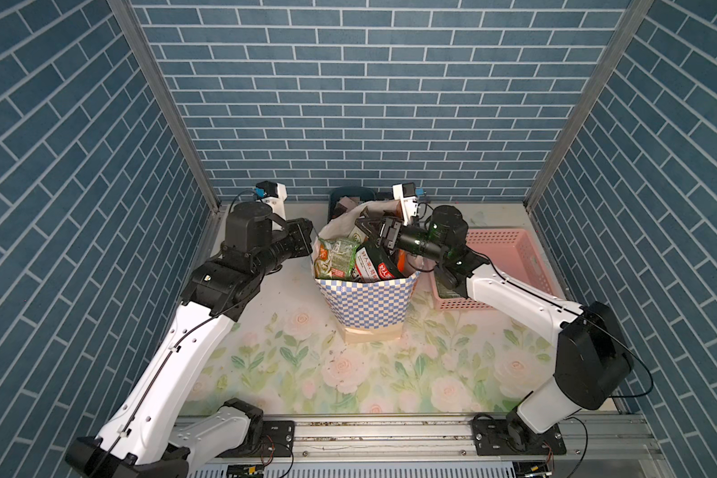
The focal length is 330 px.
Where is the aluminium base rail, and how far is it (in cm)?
(314, 441), 76.1 cm
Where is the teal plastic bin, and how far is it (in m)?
(350, 191), 1.209 m
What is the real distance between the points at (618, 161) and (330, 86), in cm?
78.8
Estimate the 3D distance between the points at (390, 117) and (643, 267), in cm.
75.3
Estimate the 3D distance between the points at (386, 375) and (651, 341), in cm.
61.6
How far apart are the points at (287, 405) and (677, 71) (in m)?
1.136
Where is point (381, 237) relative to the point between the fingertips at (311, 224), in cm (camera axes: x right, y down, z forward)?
14.6, 2.7, -1.3
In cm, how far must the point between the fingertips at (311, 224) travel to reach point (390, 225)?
16.5
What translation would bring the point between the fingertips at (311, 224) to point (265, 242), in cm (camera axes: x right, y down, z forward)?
-4.3, 3.1, -18.7
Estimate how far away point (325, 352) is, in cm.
88.3
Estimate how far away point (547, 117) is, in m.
1.013
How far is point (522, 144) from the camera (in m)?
1.085
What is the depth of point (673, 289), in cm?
70.7
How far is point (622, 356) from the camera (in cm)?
47.5
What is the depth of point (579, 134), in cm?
101.4
